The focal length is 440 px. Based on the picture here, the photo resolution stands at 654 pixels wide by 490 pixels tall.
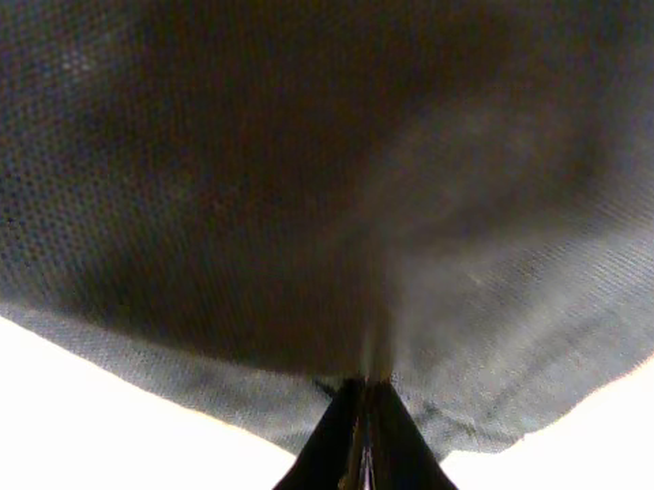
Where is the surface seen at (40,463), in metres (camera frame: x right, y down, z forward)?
(-0.082, 0.063, 0.133)

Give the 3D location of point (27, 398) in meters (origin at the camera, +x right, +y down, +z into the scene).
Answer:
(-0.074, 0.038, 0.117)

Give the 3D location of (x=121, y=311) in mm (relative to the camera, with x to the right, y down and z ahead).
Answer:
(-43, 14, 98)

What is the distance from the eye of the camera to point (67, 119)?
2.94 inches

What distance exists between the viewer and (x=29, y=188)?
81 millimetres

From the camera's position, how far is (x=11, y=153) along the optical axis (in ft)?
0.251

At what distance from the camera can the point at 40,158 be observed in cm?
7.8

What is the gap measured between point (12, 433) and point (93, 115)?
0.100m

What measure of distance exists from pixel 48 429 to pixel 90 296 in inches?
2.17

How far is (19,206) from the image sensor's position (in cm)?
8.2

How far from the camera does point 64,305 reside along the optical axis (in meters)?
0.095

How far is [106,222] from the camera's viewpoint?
86 millimetres

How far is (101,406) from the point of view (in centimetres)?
11.8

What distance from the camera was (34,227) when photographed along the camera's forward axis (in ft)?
0.278
